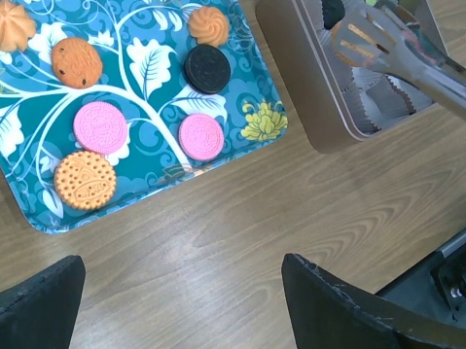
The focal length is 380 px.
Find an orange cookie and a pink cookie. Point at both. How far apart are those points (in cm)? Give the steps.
Orange cookie: at (84, 174), depth ≈ 30.2 cm
Pink cookie: at (99, 125), depth ≈ 31.6 cm
Difference in the image plane ≈ 4.3 cm
Depth difference = 31.6 − 30.2 = 1.4 cm
Straight-line distance = √(difference in the image plane² + depth difference²) = √(4.3² + 1.4²) = 4.5 cm
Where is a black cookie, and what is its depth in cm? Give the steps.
Pixel: (207, 67)
Edges: (189, 52), (224, 86)
Span in the image = √((224 − 189)² + (86 − 52)²) = 49 px
Real span ≈ 4.5 cm
Depth = focal length × real span ÷ span in the image = 380 × 4.5 ÷ 49 = 34.9 cm
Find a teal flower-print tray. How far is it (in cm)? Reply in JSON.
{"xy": [134, 21], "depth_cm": 34.3}
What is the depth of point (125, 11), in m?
0.340
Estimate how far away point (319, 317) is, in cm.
10.9
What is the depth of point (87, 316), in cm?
30.4
